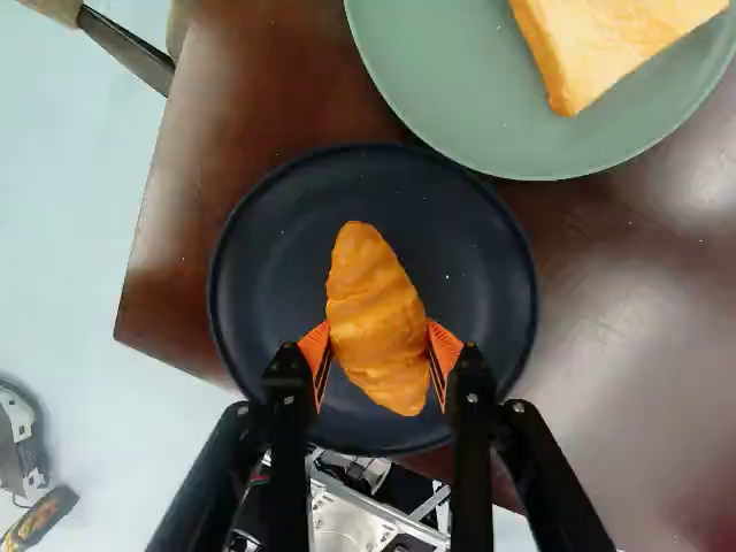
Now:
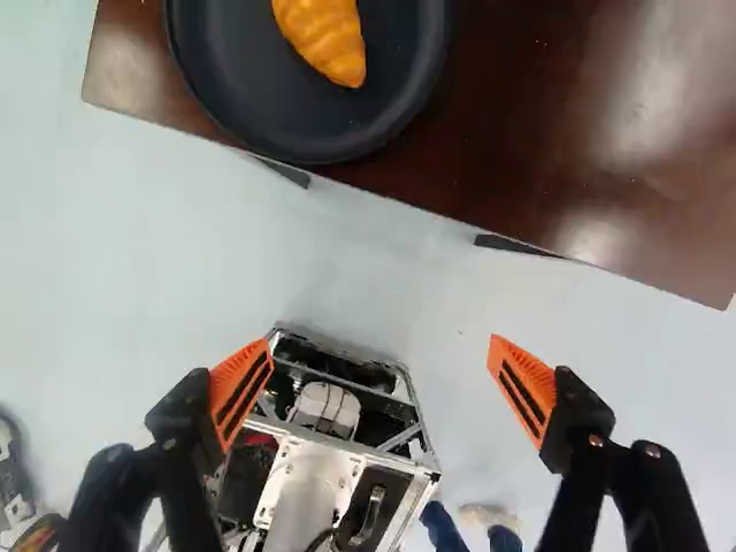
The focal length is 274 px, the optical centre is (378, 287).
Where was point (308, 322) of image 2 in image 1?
hidden
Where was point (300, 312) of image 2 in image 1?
hidden
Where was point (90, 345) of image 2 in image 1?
[118, 354]
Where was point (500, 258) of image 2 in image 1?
hidden
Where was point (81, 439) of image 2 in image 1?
[101, 431]
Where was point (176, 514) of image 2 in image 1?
on the gripper
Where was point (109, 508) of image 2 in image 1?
on the gripper
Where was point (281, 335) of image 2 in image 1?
hidden
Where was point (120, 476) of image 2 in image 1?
on the gripper
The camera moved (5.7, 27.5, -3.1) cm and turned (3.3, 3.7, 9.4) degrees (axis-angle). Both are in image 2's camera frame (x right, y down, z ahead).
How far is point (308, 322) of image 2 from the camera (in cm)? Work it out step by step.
Same point in image 1: hidden, so can't triangulate
Depth: about 101.3 cm
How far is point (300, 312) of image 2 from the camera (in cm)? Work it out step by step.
Same point in image 1: hidden, so can't triangulate
Depth: about 100.2 cm
